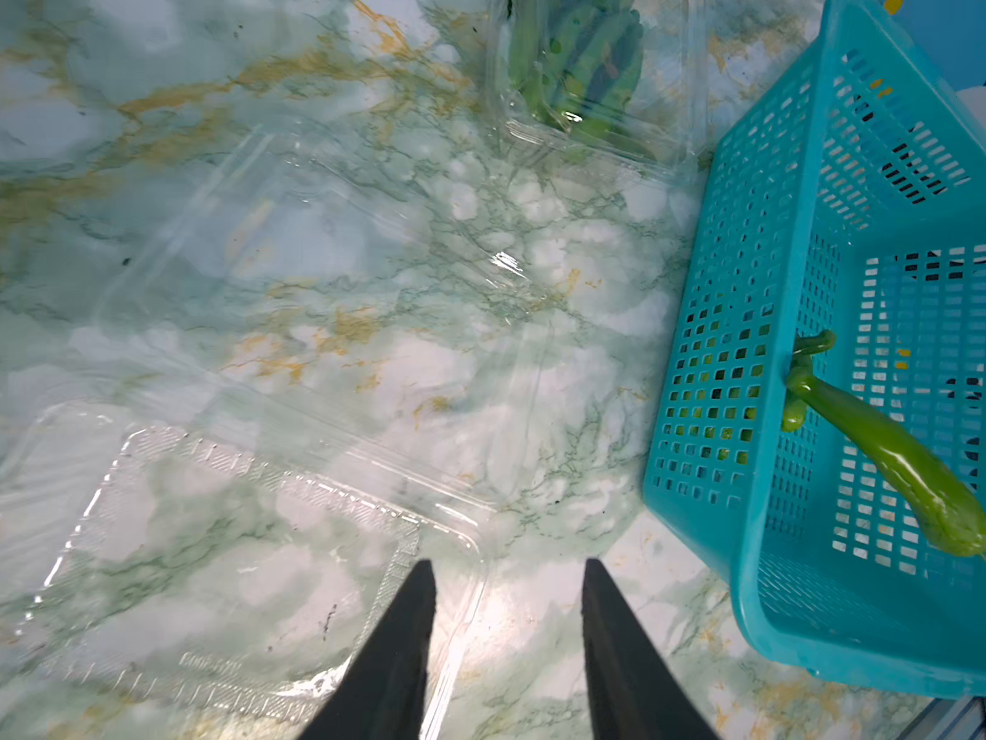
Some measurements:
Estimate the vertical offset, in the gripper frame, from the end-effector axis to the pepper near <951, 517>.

0.038 m down

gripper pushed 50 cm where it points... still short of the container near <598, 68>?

No

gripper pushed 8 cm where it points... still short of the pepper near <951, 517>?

No

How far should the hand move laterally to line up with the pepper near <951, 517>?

0.172 m right

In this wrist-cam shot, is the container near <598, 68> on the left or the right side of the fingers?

Right

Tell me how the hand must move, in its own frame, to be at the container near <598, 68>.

0.059 m right, 0.116 m up, 0.234 m forward

